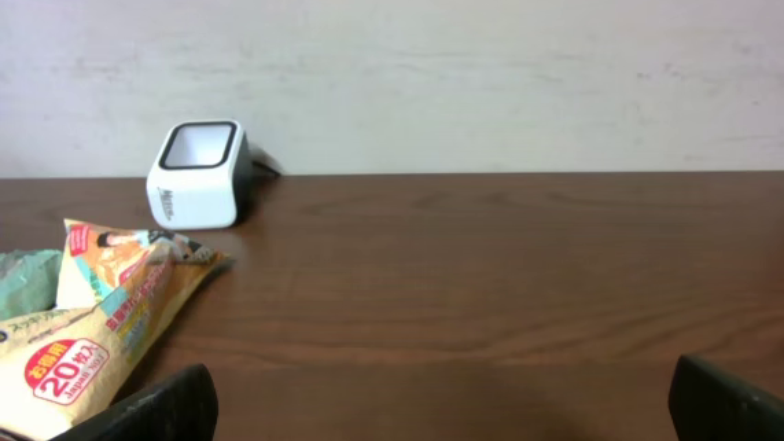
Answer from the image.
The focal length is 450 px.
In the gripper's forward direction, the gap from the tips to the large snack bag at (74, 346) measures one hundred forty-one millimetres.
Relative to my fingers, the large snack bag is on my left.
